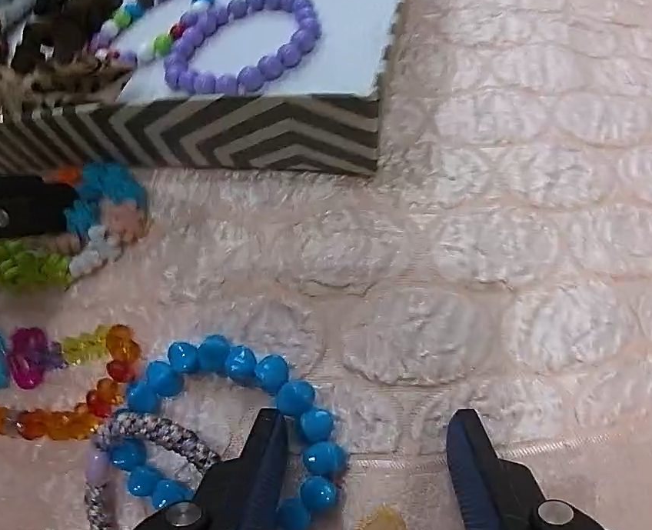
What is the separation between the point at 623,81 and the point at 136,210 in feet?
0.66

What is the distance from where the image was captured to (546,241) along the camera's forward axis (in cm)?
13.6

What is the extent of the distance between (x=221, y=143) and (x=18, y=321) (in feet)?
0.32

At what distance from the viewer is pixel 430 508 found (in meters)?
0.11

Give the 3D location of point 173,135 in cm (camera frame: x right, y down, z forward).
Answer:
(-4.8, -4.1, 13.9)

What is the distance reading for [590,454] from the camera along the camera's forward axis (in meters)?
0.11

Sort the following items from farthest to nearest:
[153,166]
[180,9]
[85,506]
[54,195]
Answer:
[180,9], [153,166], [54,195], [85,506]

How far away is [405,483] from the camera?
0.367ft

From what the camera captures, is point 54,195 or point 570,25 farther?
point 570,25

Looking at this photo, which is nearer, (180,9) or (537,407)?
(537,407)

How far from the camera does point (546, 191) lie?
5.65 inches

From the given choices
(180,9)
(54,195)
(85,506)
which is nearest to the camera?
(85,506)

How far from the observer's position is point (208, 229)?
150 mm

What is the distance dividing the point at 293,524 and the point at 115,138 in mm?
129

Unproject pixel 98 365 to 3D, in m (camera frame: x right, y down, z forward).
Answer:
(-0.072, 0.030, 0.135)

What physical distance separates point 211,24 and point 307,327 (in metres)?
0.15

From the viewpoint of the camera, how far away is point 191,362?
0.13 m

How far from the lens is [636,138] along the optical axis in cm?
14.9

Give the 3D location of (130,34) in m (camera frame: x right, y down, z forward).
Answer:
(-0.100, -0.118, 0.207)

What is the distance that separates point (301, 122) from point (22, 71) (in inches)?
6.56

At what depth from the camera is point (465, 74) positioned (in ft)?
0.55

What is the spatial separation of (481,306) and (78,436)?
12.7 cm

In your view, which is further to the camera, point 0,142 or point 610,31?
point 610,31
